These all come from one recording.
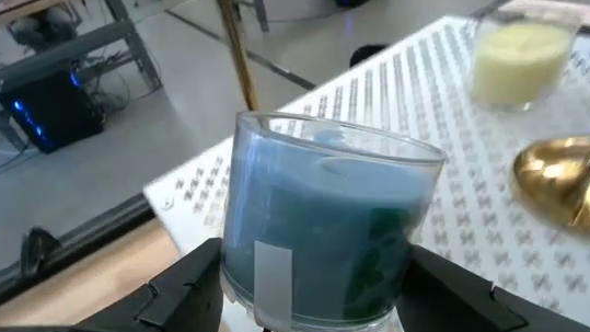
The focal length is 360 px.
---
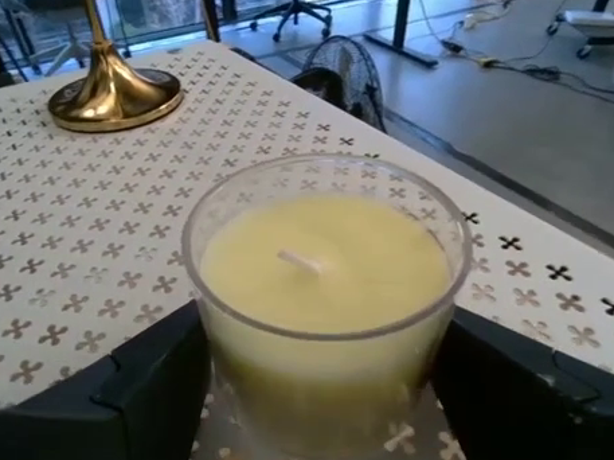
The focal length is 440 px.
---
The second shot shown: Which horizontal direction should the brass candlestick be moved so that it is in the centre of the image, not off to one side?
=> right
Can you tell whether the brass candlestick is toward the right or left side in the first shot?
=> right
